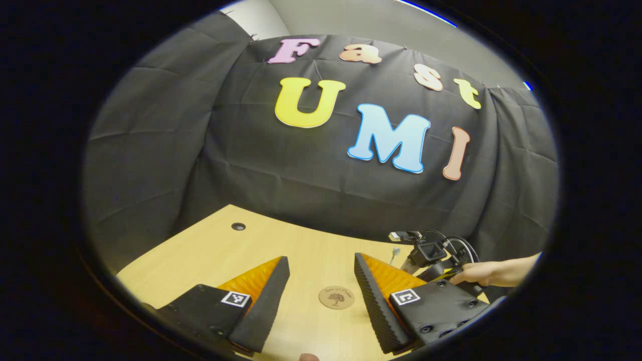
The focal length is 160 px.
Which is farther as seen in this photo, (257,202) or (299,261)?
(257,202)

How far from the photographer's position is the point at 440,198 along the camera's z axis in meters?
0.765

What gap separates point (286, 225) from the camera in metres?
0.731

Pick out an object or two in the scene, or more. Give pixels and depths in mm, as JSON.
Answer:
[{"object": "coaster", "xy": [336, 297], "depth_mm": 356}, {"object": "desktop", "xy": [301, 250], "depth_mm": 564}]

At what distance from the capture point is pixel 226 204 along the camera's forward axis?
94.5cm

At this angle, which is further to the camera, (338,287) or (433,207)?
(433,207)

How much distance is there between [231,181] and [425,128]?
48.88 inches

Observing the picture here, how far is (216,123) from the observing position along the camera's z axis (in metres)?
0.872

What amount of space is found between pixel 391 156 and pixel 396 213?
0.363 metres

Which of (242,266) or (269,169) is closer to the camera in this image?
(242,266)

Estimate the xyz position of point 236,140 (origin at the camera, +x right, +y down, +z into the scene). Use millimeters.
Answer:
(-540, -321, 871)

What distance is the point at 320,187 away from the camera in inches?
33.22

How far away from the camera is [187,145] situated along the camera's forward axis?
80.5 centimetres

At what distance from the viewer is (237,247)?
18.83 inches

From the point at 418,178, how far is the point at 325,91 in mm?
775

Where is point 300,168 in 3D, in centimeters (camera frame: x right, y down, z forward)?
(-11.6, -10.2, 84.2)

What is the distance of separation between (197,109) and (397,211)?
1.527 m

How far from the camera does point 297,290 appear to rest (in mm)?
363
